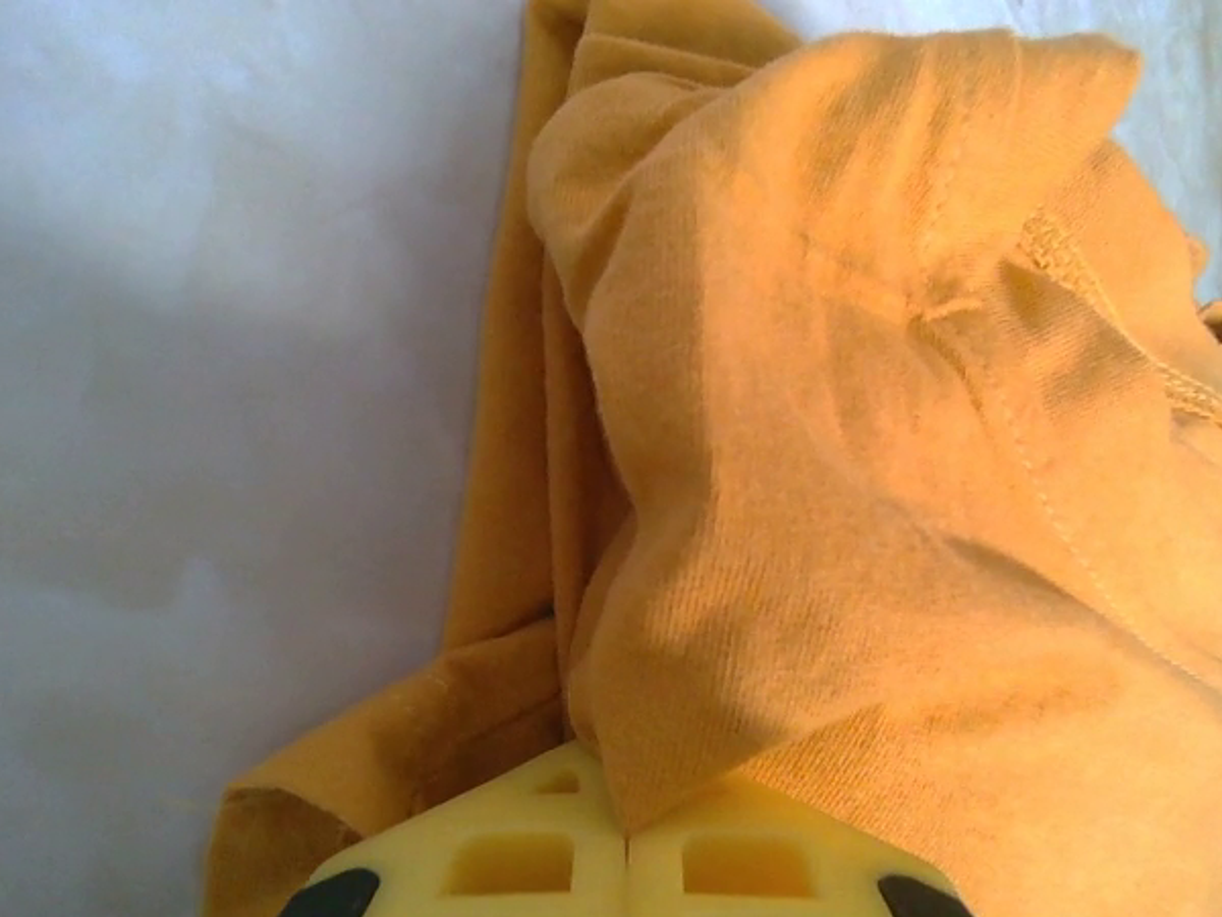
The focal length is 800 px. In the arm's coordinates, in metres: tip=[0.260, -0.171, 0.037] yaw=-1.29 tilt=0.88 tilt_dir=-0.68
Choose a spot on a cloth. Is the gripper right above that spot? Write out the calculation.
Cloth: pixel (868, 510)
Where the gripper would land: (553, 760)
Error right in the picture ≈ 0.008 m
Error up in the picture ≈ 0.033 m
Picture right, in the arm's axes = (cos(yaw), sin(yaw)) = (cos(-1.29), sin(-1.29)) = (0.277, -0.961)
Picture up, in the arm's axes = (-sin(yaw), cos(yaw)) = (0.961, 0.277)
Move = error right · picture right + error up · picture up = 0.008 · (0.277, -0.961) + 0.033 · (0.961, 0.277) = (0.034, 0.001) m
New position = tip + move = (0.260, -0.171) + (0.034, 0.001) = (0.294, -0.170) m
Length of the move = √(0.034² + 0.001²) = 0.034 m
Lined up (within 0.02 m)? 0.034 ≥ 0.02, so no
